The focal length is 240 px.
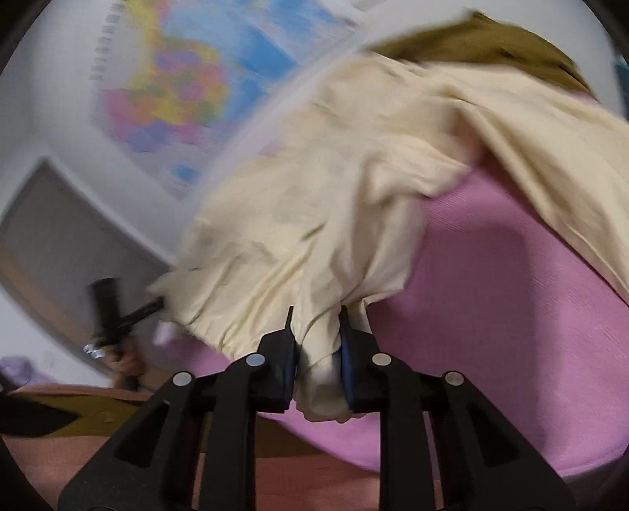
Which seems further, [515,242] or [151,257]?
[151,257]

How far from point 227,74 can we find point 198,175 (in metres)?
0.401

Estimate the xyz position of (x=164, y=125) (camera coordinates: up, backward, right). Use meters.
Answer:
(0.413, -0.554, -0.464)

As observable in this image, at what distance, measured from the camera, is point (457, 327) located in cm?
13.1

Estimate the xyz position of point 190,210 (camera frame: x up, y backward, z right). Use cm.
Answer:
(20.6, -92.0, -53.0)

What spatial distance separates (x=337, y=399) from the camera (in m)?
0.086

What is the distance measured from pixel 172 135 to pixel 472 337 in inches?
33.12

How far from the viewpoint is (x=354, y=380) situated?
0.237ft

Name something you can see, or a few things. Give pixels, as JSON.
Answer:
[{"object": "olive garment", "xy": [491, 43]}]

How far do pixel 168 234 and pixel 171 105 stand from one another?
82.4 centimetres

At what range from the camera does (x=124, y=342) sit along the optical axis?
0.267 metres

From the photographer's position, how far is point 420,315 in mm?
151

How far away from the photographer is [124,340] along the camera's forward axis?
268 mm

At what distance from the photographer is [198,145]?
617 millimetres

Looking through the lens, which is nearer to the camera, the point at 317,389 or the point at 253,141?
the point at 317,389

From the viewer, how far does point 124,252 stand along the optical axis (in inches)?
47.44

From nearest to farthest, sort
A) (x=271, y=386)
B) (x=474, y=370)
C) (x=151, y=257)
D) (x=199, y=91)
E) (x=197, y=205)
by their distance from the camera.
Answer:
(x=271, y=386)
(x=474, y=370)
(x=199, y=91)
(x=197, y=205)
(x=151, y=257)

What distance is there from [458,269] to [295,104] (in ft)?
1.665
